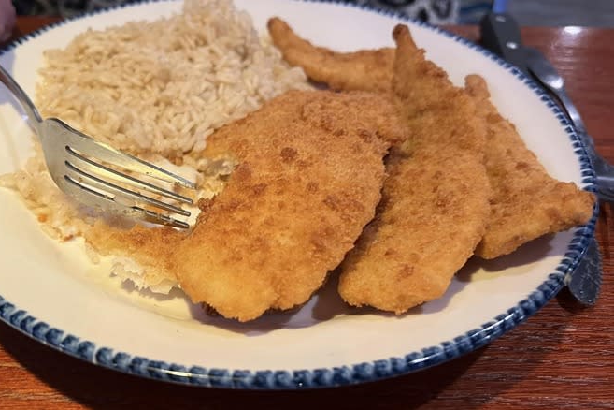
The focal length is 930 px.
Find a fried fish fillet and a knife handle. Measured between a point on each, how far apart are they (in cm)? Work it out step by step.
Fried fish fillet: at (278, 203), depth: about 36.8 cm
Knife handle: at (504, 38), depth: about 51.9 cm
Difference in the image plane: about 16.0 cm
Depth difference = 51.9 - 36.8 = 15.1 cm
Distance = sqrt(difference in the image plane^2 + depth difference^2) = sqrt(16.0^2 + 15.1^2) = 22.0 cm
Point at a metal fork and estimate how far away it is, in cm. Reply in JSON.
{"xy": [100, 168], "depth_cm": 40.1}
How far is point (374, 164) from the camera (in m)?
0.390
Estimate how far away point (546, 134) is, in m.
0.424
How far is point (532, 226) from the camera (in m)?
0.357
